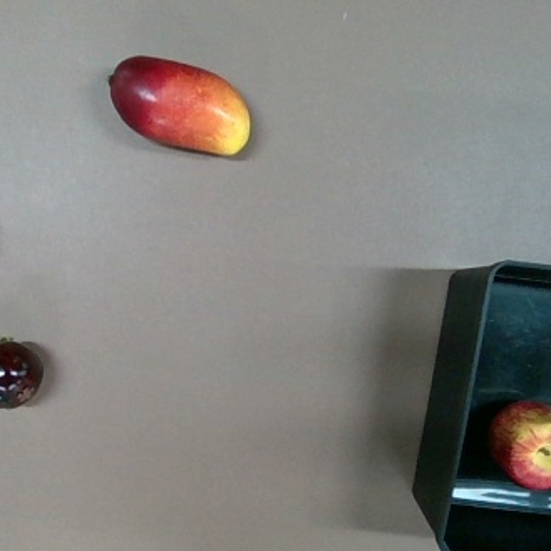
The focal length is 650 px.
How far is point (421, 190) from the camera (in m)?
0.576
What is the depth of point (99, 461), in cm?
62.5
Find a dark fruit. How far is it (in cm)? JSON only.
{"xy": [7, 374], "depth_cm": 56.4}
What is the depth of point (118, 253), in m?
0.591
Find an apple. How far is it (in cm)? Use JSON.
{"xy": [536, 444], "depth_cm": 54.3}
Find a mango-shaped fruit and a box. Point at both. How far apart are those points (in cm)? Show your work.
Mango-shaped fruit: pixel (175, 104), depth ≈ 51.4 cm
Box: pixel (543, 332), depth ≈ 59.3 cm
Difference across the image ≈ 38.1 cm
Depth difference = 59.3 - 51.4 = 7.9 cm
Straight-line distance = √(difference across the image² + depth difference²) = √(38.1² + 7.9²) = 38.9 cm
